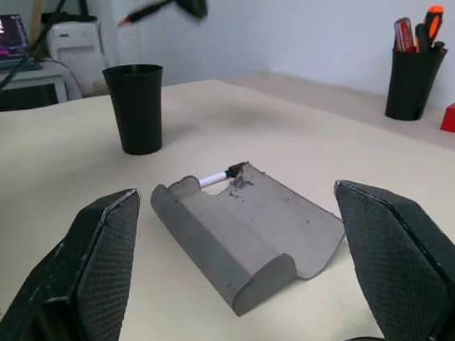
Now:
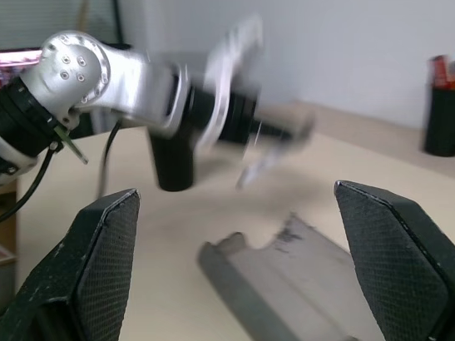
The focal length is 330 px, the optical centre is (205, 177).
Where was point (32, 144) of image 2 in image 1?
moved
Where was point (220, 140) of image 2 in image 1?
moved
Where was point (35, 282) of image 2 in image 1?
on the gripper
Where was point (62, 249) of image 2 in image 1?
on the gripper
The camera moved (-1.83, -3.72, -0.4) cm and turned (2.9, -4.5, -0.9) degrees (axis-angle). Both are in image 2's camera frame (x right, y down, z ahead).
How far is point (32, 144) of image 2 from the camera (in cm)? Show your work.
Match in image 1: it moved, so can't triangulate
Depth ≈ 27.6 cm
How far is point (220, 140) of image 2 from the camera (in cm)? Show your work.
Match in image 1: it moved, so can't triangulate
Depth ≈ 30.4 cm
